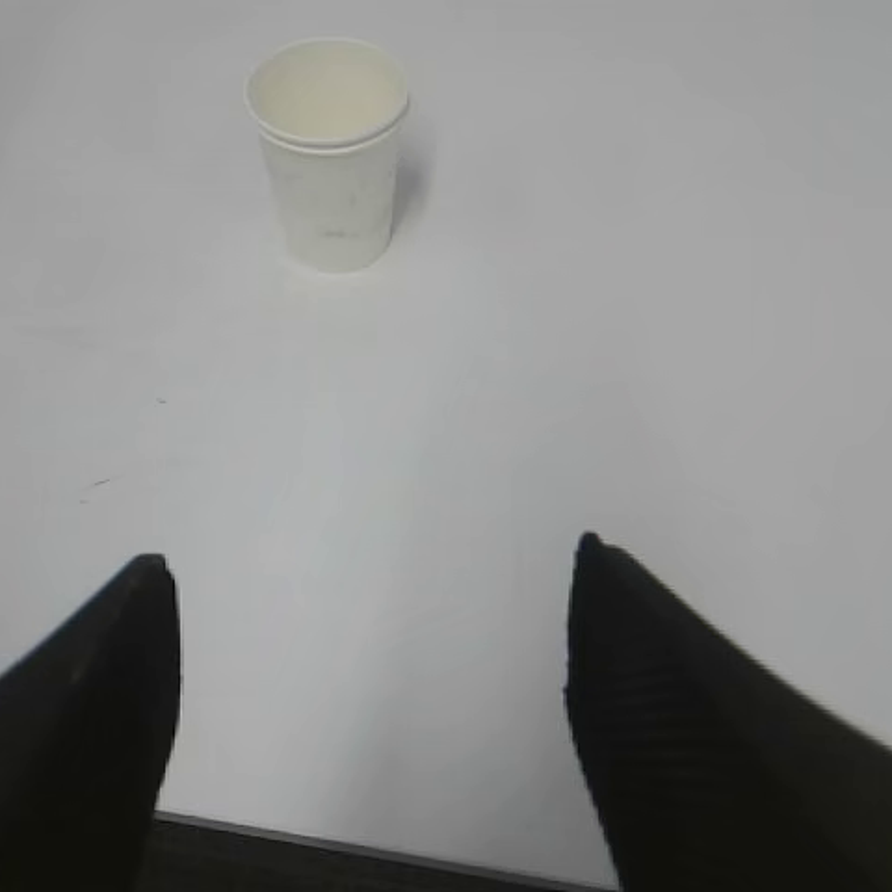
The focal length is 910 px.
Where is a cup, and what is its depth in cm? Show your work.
Position in the image: (326, 153)
Endpoints: (310, 40), (373, 260)
Apparent size = √((373 − 310)² + (260 − 40)²) = 229 px
Real size ≈ 10.3 cm
Depth = focal length × real size ÷ apparent size = 910 × 10.3 ÷ 229 = 40.9 cm
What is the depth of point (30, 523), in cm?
37.1
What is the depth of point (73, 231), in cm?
47.0
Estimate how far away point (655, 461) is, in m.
0.384
